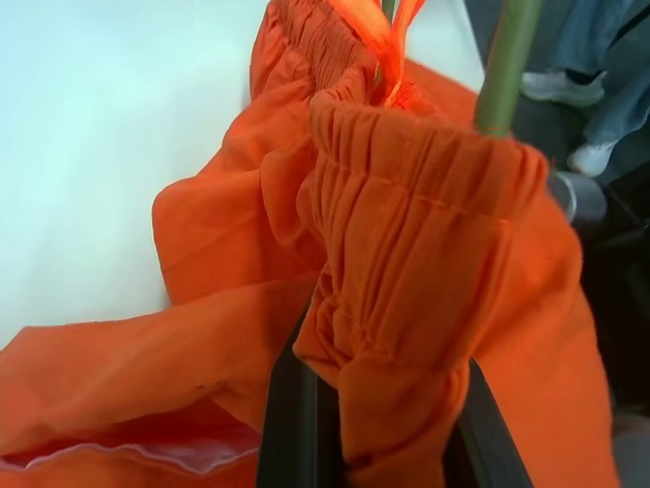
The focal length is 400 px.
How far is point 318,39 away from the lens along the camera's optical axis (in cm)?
13.6

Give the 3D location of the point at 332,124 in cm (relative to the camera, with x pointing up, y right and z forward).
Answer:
(1.9, 0.1, 6.2)

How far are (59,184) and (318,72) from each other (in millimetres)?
185

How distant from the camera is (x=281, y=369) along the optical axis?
65 millimetres

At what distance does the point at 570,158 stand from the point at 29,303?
1269 millimetres

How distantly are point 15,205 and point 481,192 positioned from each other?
262mm

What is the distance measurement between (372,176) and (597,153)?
1.28m

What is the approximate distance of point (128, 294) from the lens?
7.88 inches

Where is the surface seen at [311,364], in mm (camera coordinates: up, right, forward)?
(-19, -2, 64)

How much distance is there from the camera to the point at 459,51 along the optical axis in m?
0.31

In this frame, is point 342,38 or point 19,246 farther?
point 19,246

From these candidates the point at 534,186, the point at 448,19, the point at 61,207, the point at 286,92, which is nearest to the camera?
the point at 534,186

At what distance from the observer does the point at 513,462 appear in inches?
2.24

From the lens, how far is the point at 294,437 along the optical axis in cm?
5.6

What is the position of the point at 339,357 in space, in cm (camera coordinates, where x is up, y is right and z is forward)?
(-1.7, 0.2, 6.2)

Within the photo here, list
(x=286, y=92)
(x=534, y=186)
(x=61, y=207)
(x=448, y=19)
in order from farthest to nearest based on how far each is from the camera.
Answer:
(x=448, y=19) → (x=61, y=207) → (x=286, y=92) → (x=534, y=186)

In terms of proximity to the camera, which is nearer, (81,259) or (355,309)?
(355,309)

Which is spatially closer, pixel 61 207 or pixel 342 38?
pixel 342 38

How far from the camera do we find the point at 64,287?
0.20 m

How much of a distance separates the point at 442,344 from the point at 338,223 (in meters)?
0.02

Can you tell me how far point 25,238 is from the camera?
8.47 inches

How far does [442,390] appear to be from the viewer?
0.197ft
